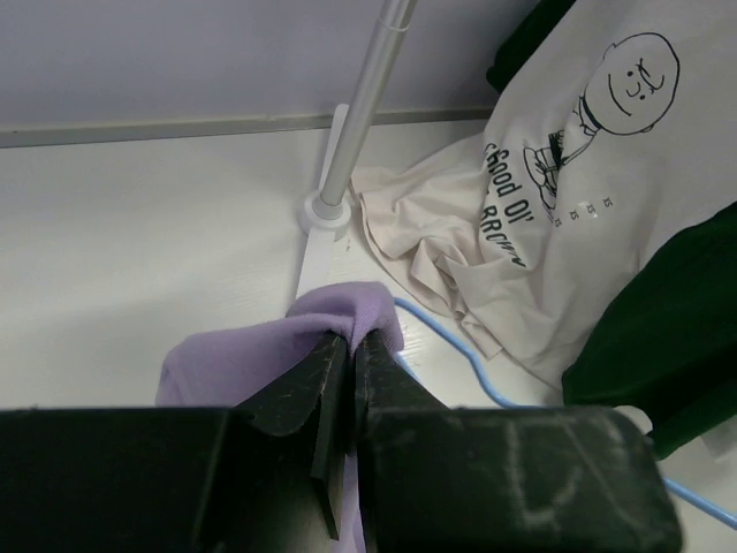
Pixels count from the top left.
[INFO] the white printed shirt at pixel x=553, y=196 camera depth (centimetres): 50.6
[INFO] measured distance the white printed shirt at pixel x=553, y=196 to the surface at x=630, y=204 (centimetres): 7.9
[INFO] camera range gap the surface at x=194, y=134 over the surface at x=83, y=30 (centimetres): 11.8
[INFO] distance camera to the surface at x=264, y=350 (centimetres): 14.9
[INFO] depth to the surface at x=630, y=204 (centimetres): 45.9
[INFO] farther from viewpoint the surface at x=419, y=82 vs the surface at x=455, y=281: surface at x=419, y=82
